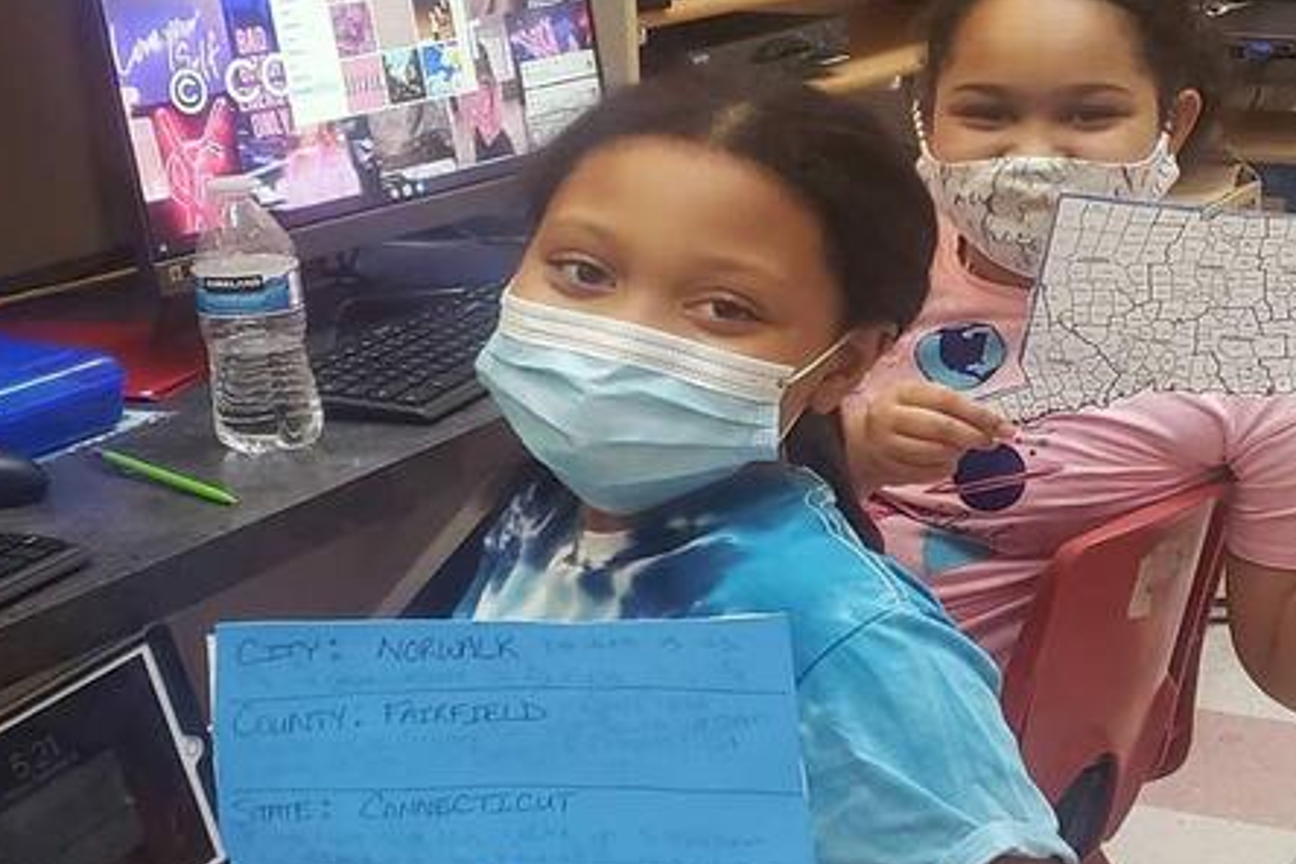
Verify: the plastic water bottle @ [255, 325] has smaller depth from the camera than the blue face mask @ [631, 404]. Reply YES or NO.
NO
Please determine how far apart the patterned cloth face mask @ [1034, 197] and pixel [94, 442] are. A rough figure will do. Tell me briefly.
Between the patterned cloth face mask @ [1034, 197] and pixel [94, 442], the distance is 63 centimetres.
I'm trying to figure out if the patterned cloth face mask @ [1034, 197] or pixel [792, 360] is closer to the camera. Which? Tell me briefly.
Depth-wise, of the patterned cloth face mask @ [1034, 197] and pixel [792, 360], the nearer is pixel [792, 360].
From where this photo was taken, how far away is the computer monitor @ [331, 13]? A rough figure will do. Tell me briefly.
The camera sees the computer monitor @ [331, 13] at a depth of 257 centimetres.
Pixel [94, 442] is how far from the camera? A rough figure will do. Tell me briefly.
Pixel [94, 442] sits 228 centimetres from the camera.
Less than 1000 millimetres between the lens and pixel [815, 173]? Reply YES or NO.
NO
